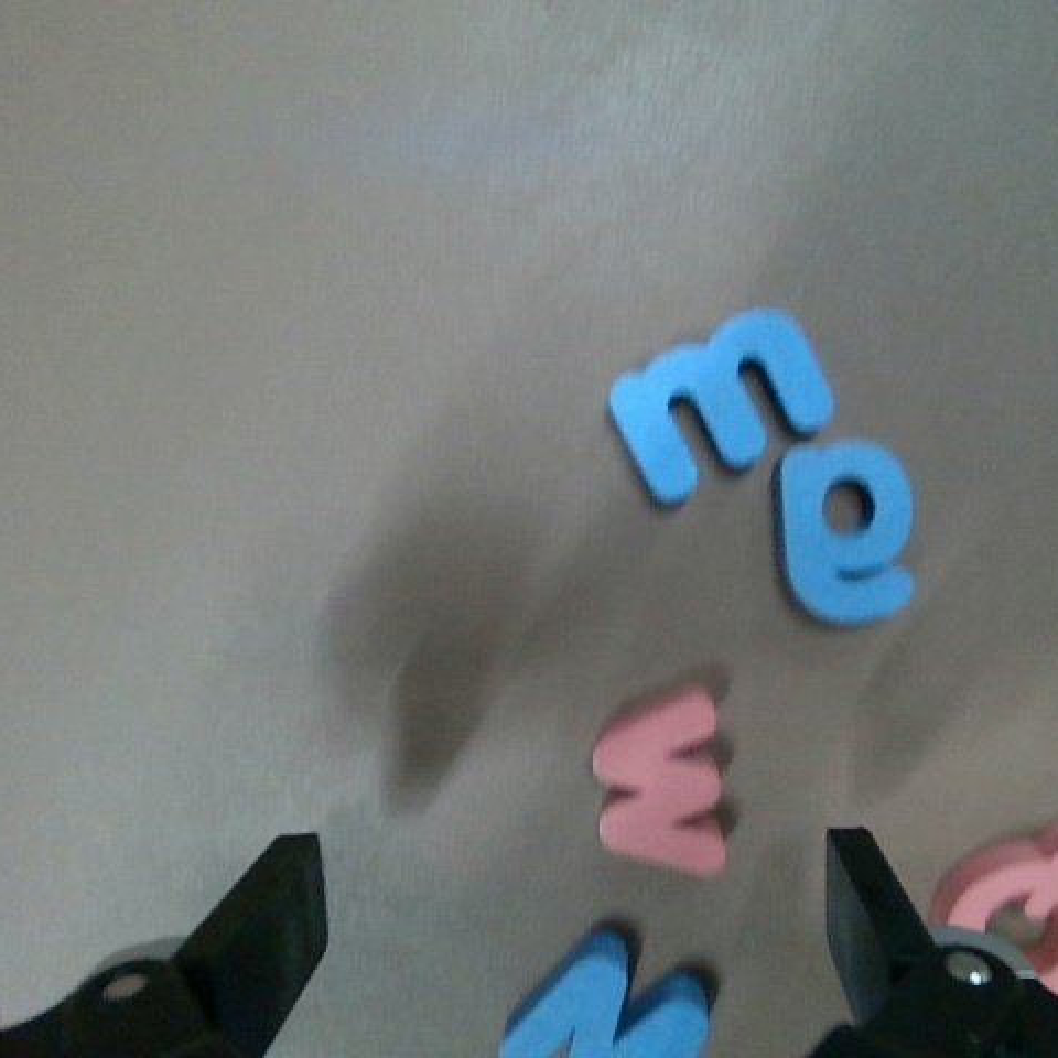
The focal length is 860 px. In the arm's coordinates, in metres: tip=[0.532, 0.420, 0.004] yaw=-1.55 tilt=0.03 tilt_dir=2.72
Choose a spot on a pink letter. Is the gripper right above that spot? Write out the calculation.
Pink letter: at (666, 776)
Where the gripper would land: (580, 815)
Error right in the picture ≈ 0.017 m
Error up in the picture ≈ 0.011 m
Picture right, in the arm's axes = (cos(yaw), sin(yaw)) = (cos(-1.55), sin(-1.55)) = (0.021, -1.000)
Picture up, in the arm's axes = (-sin(yaw), cos(yaw)) = (1.000, 0.021)
Move = error right × picture right + error up × picture up = 0.017 × (0.021, -1.000) + 0.011 × (1.000, 0.021) = (0.011, -0.017) m
New position = tip + move = (0.532, 0.420) + (0.011, -0.017) = (0.543, 0.403) m
Distance to move = √(0.011² + (-0.017)²) = 0.02025 m
Lined up (within 0.02 m)? 0.02025 ≥ 0.02, so no
